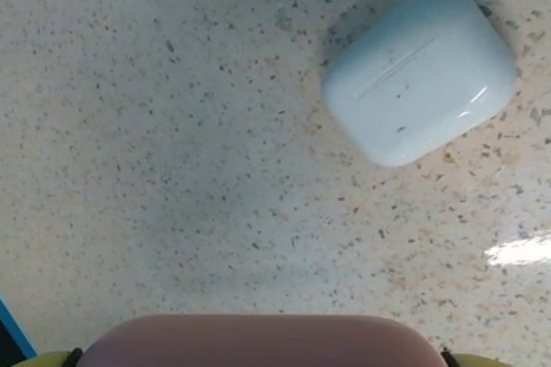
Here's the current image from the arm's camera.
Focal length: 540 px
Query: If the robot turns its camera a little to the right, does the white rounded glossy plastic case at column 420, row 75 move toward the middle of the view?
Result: yes
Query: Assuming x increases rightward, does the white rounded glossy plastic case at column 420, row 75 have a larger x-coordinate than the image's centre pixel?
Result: yes
